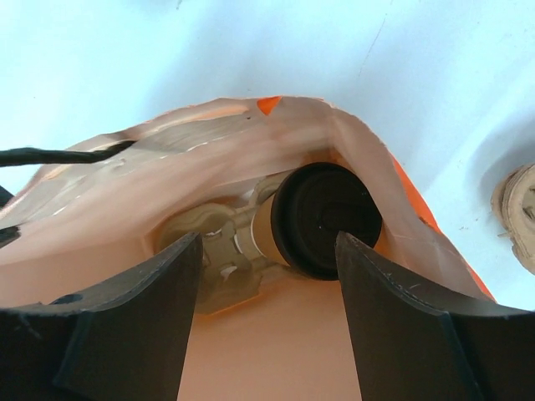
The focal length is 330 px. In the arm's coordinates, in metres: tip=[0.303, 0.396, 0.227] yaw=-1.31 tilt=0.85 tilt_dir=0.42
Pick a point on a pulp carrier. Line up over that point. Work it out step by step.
Pulp carrier: at (213, 250)
Going straight down, the gripper lands at: (291, 220)
Gap right in the picture: about -0.105 m
Gap up in the picture: about -0.049 m
Picture right, in the arm's axes = (cos(yaw), sin(yaw)) = (cos(-1.31), sin(-1.31)) = (0.258, -0.966)
Picture up, in the arm's axes = (-sin(yaw), cos(yaw)) = (0.966, 0.258)
Move = gap right * picture right + gap up * picture up = -0.105 * (0.258, -0.966) + (-0.049) * (0.966, 0.258) = (-0.074, 0.089) m
New position = tip + move = (0.303, 0.396) + (-0.074, 0.089) = (0.229, 0.485) m
Length of the move = sqrt((-0.074)^2 + 0.089^2) = 0.116 m
Lined up to begin with (within 0.02 m)? 0.116 >= 0.02, so no
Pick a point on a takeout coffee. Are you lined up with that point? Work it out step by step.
Takeout coffee: at (325, 219)
Going straight down, the gripper lands at: (291, 220)
Gap right in the picture: about 0.023 m
Gap up in the picture: about 0.000 m
Picture right, in the arm's axes = (cos(yaw), sin(yaw)) = (cos(-1.31), sin(-1.31)) = (0.258, -0.966)
Picture up, in the arm's axes = (-sin(yaw), cos(yaw)) = (0.966, 0.258)
Move = gap right * picture right + gap up * picture up = 0.023 * (0.258, -0.966) + 0.000 * (0.966, 0.258) = (0.006, -0.022) m
New position = tip + move = (0.303, 0.396) + (0.006, -0.022) = (0.309, 0.374) m
Length of the move = sqrt(0.006^2 + (-0.022)^2) = 0.023 m
Lined up (within 0.02 m)? 0.023 >= 0.02, so no
